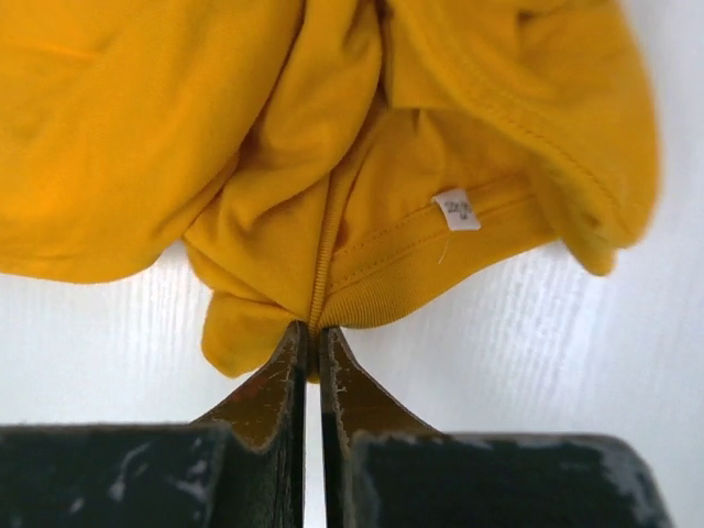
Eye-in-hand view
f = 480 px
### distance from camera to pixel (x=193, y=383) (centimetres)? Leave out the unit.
21

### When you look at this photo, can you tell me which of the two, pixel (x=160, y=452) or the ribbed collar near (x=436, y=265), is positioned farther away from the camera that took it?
ribbed collar near (x=436, y=265)

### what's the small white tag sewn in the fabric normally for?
Showing size or care info

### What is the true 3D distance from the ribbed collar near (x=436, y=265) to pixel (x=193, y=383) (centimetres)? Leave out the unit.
12

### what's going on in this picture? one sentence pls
A dark two-fingered gripper is pinching the edge of a crumpled mustard-yellow garment on a white surface.

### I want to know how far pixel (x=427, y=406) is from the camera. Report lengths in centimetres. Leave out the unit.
20

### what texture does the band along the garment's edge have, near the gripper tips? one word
Ribbed

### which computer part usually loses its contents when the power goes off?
RAM

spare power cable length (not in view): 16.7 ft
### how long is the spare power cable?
16.7 ft

